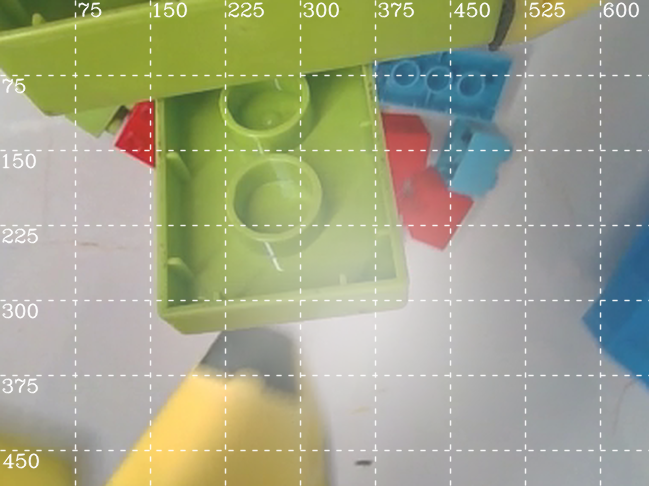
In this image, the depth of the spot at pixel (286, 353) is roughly 14.3 centimetres.
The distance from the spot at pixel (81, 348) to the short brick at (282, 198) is 35.2 centimetres.
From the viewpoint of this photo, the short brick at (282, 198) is 9.9 centimetres away.
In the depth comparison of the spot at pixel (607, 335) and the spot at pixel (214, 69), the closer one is the spot at pixel (214, 69).
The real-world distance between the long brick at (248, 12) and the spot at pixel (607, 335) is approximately 34.3 centimetres.
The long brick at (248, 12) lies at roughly 7.9 centimetres from the camera.
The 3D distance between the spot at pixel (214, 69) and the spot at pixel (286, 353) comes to 7.2 centimetres.
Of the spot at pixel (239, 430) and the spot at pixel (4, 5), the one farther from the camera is the spot at pixel (239, 430).
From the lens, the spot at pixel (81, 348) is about 41.0 centimetres away.
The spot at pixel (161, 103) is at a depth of 10.2 centimetres.
